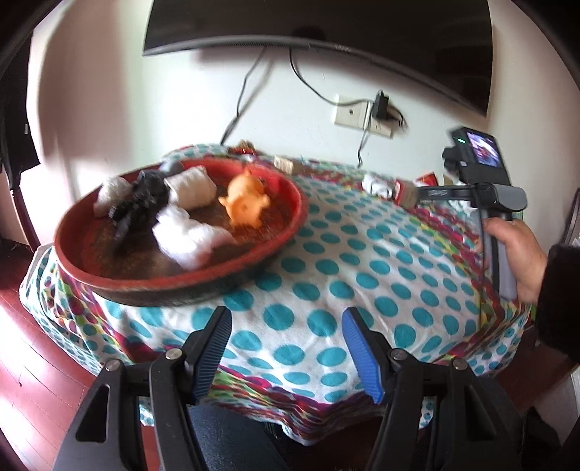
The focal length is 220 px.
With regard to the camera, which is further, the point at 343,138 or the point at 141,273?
the point at 343,138

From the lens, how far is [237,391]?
292mm

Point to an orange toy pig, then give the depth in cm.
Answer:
(244, 200), 24.4 cm

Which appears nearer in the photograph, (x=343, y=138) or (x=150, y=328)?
(x=150, y=328)

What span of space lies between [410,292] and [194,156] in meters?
0.494

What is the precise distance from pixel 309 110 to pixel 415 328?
1.833 ft

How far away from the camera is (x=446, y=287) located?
21.9 centimetres

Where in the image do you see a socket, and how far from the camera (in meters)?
(363, 116), 0.500 meters

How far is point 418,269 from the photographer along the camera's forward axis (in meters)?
0.242

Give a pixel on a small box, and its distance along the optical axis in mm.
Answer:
(406, 193), 395 mm

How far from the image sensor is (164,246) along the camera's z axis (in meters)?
0.185

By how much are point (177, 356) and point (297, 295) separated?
0.428ft

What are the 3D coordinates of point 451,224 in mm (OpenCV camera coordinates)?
(355, -55, 378)

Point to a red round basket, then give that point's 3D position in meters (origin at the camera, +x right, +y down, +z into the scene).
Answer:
(290,232), at (0.005, -0.016, 0.198)

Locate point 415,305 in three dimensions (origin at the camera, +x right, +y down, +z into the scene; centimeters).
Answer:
(13.1, 5.6, 19.3)

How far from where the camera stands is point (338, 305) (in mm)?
186

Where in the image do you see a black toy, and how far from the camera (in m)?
(141,203), 0.235 m

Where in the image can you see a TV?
[327,29]

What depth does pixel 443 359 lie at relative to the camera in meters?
0.178

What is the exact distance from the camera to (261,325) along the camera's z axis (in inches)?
6.44

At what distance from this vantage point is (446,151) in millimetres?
513

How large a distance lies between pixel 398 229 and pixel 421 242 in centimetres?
4.3

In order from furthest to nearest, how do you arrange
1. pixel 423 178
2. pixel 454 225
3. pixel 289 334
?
1. pixel 423 178
2. pixel 454 225
3. pixel 289 334
